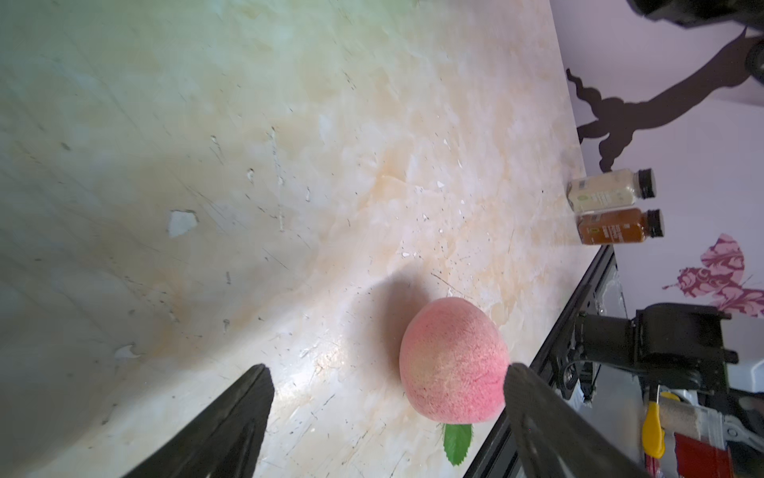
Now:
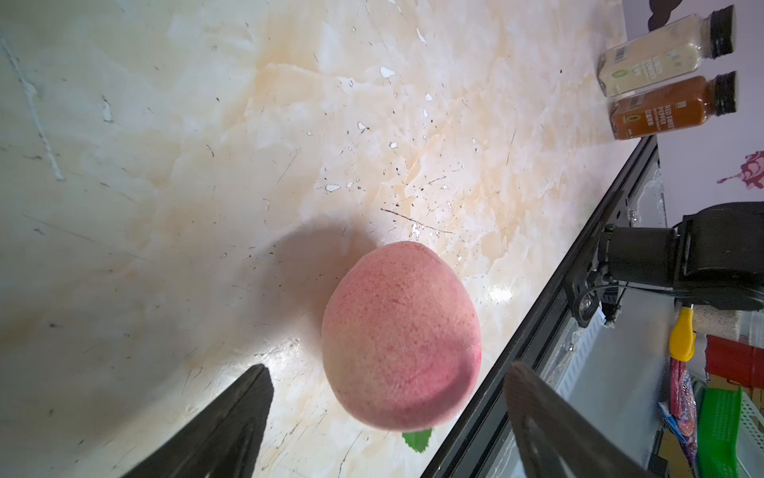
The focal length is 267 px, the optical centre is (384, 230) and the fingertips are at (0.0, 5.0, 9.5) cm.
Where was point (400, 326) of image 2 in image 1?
[469, 345]
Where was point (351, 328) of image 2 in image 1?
[437, 344]
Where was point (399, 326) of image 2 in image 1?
[468, 344]
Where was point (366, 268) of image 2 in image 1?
[439, 309]
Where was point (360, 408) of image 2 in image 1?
[440, 399]
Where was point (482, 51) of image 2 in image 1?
[494, 175]
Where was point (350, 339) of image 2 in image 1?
[436, 351]
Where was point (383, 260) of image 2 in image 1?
[449, 305]
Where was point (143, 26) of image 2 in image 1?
[331, 152]
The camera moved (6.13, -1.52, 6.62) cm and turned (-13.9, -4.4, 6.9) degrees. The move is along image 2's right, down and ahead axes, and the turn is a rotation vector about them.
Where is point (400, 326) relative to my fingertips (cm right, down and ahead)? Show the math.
Same point in image 1: (469, 345)
Lens distortion: small
Corrected for the turn = (469, 345) rotated by (13.9, 4.4, -6.9) degrees = (495, 265)
Parallax in x = 495 - 400 = 95 px
Pixels from centre = 495 - 384 = 111 px
Depth = (focal length * move right - pixels from centre * move ahead) / parallax = (267 * 6.13 - 111 * 6.62) / 95 = (1636.71 - 734.82) / 95 = 901.89 / 95 = 9.5 cm
Right of the camera: about 0.6 cm
Down from the camera: about 3.2 cm
Offset = (right, down, depth) - fingertips = (0.6, 3.2, 9.5) - (0.0, 5.0, 9.5) = (0.6, -1.8, 0.0) cm
Would closing now pinch that exact spot? maybe
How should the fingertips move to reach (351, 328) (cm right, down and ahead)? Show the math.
Same point in image 1: (437, 344)
Lens distortion: small
Corrected for the turn = (437, 344) rotated by (13.9, 4.4, -6.9) degrees = (463, 267)
Parallax in x = 463 - 351 = 112 px
Pixels from centre = 463 - 384 = 79 px
Depth = (focal length * move right - pixels from centre * move ahead) / parallax = (267 * 6.13 - 79 * 6.62) / 112 = (1636.71 - 522.98) / 112 = 1113.73 / 112 = 9.9 cm
Right of the camera: about -1.2 cm
Down from the camera: about 3.4 cm
Offset = (right, down, depth) - fingertips = (-1.2, 3.4, 9.9) - (0.0, 5.0, 9.5) = (-1.2, -1.6, 0.4) cm
Would closing now pinch that exact spot? maybe
